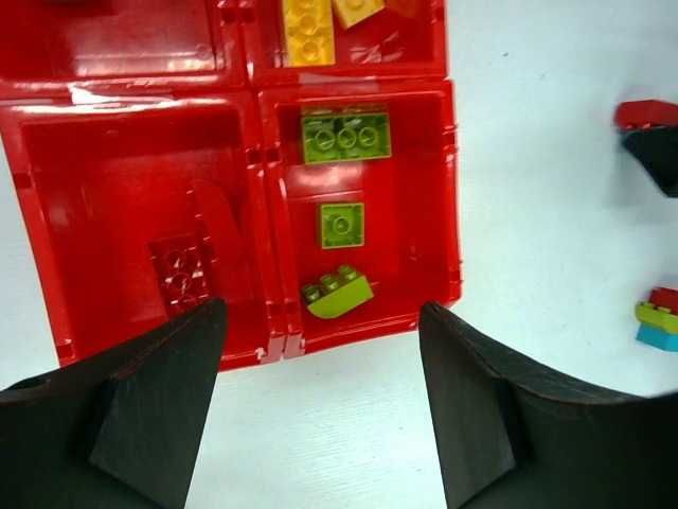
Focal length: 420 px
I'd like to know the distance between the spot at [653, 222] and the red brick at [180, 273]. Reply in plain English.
Just about 45.2 cm.
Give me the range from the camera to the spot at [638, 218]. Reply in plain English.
Its depth is about 41.0 cm.
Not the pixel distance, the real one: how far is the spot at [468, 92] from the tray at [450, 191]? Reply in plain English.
It comes to 12.3 cm.
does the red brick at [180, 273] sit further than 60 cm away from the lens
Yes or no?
No
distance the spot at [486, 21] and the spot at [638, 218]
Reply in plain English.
My estimate is 25.0 cm.
